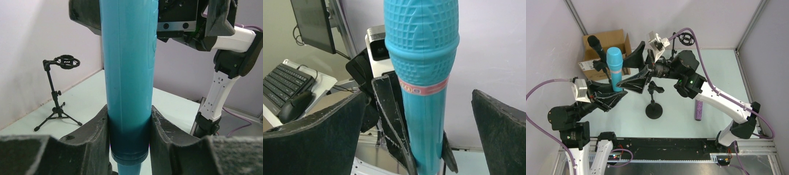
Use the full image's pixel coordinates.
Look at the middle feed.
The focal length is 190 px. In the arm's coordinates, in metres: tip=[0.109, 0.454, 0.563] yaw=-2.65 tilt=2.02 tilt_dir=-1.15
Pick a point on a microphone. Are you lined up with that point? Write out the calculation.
Microphone: pixel (422, 54)
Spot straight below the gripper: (428, 157)
Error right in the image ≈ 0.008 m, ignoring height (the point only appears left of the landing spot because of the viewpoint)
Error up in the image ≈ -0.037 m, ignoring height (the point only appears above the landing spot because of the viewpoint)
Image right, in the arm's axes = (cos(yaw), sin(yaw)) = (cos(-2.65), sin(-2.65)) = (-0.882, -0.472)
Image up, in the arm's axes = (-sin(yaw), cos(yaw)) = (0.472, -0.882)
Move = error right × image right + error up × image up = 0.008 × (-0.882, -0.472) + (-0.037) × (0.472, -0.882) = (-0.025, 0.029) m
New position = tip + move = (0.109, 0.454) + (-0.025, 0.029) = (0.084, 0.483) m
Length of the move = √((-0.025)² + 0.029²) = 0.038 m
Lined up (within 0.02 m)? 0.038 ≥ 0.02, so no
